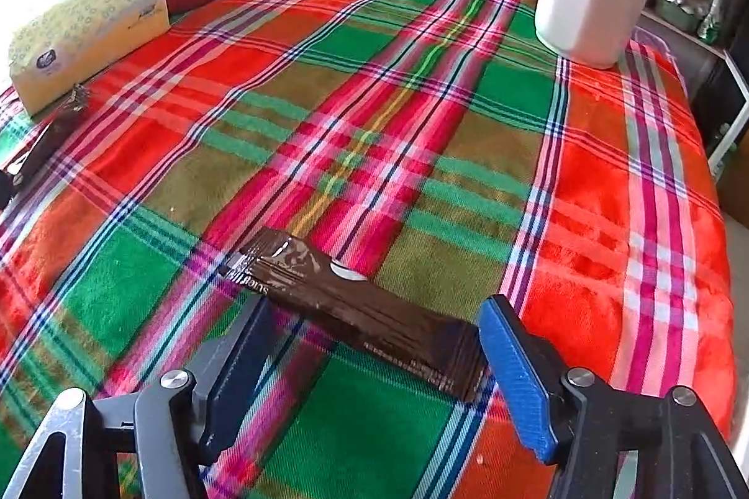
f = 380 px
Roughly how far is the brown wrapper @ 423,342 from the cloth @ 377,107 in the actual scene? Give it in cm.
Estimated: 11.9 centimetres.
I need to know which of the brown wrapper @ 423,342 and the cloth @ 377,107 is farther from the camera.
Looks like the cloth.
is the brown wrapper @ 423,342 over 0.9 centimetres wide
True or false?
true
